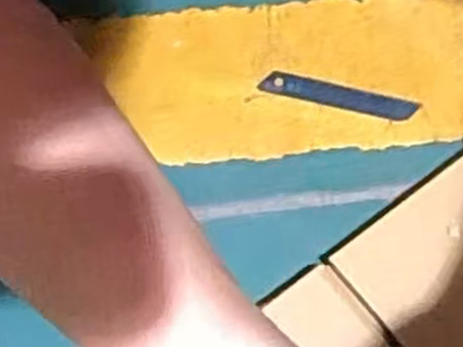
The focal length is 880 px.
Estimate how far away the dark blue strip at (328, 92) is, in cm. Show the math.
Endpoints: (263, 79), (414, 113)
Actual span ~ 10.1 cm
Span in pixels = sqrt((414 - 263)**2 + (113 - 79)**2) = 155 px
Distance = focal length * actual span / span in pixels = 880 * 10.1 / 155 = 57.3 cm
